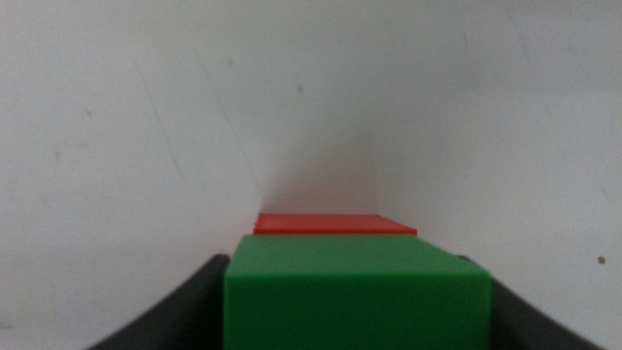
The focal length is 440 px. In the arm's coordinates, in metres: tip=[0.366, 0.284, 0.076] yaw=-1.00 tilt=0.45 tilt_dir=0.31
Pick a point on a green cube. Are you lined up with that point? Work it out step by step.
Green cube: pixel (355, 291)
Where the gripper would land: (331, 295)
Error right in the picture ≈ -0.002 m
Error up in the picture ≈ 0.007 m
Picture right, in the arm's axes = (cos(yaw), sin(yaw)) = (cos(-1.00), sin(-1.00)) = (0.540, -0.841)
Picture up, in the arm's axes = (-sin(yaw), cos(yaw)) = (0.841, 0.540)
Move = error right × picture right + error up × picture up = -0.002 × (0.540, -0.841) + 0.007 × (0.841, 0.540) = (0.005, 0.005) m
New position = tip + move = (0.366, 0.284) + (0.005, 0.005) = (0.371, 0.289) m
Distance to move = √(0.005² + 0.005²) = 0.007 m
Lined up (within 0.02 m)? 0.007 < 0.02, so yes
